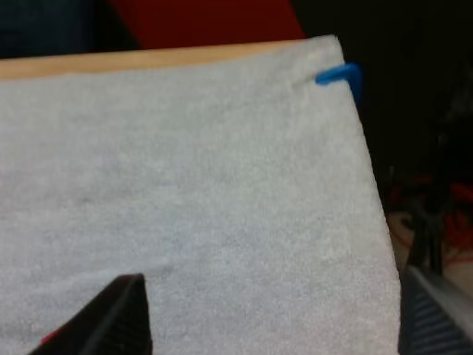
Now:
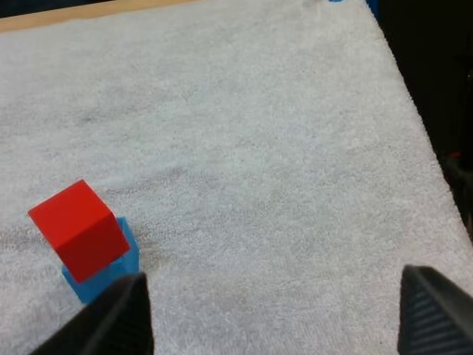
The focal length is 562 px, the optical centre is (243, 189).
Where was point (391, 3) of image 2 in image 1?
[374, 41]
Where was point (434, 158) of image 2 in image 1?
[396, 277]
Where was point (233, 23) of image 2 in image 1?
[225, 99]
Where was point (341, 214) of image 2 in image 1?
[312, 331]
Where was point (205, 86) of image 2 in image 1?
[197, 172]
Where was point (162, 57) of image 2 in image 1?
[157, 133]
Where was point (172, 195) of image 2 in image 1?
[163, 294]
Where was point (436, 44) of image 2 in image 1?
[413, 80]
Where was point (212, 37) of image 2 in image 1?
[205, 114]
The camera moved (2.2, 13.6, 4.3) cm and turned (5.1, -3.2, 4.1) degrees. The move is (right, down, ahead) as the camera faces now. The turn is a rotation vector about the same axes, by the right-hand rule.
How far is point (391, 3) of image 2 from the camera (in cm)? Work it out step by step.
Match in image 1: (374, 41)
Lens distortion: small
Without the rotation = (374, 41) rotated by (-5.1, 3.2, -4.1) degrees = (395, 82)
Parallax in y = 82 - 3 = 79 px
Pixels from centre = 82 - 189 = -107 px
Depth = (focal length · move down - pixels from centre · move ahead) / parallax = (562 · 13.6 - (-107) · 4.3) / 79 = (7643.2 - (-460.1)) / 79 = 8103.3 / 79 = 102.6 cm
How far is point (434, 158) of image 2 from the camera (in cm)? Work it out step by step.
Match in image 1: (396, 277)
Lens distortion: small
Without the rotation = (396, 277) rotated by (-5.1, 3.2, -4.1) degrees = (441, 318)
Parallax in y = 318 - 158 = 160 px
Pixels from centre = 318 - 189 = 129 px
Depth = (focal length · move down - pixels from centre · move ahead) / parallax = (562 · 13.6 - 129 · 4.3) / 160 = (7643.2 - 554.7) / 160 = 7088.5 / 160 = 44.3 cm
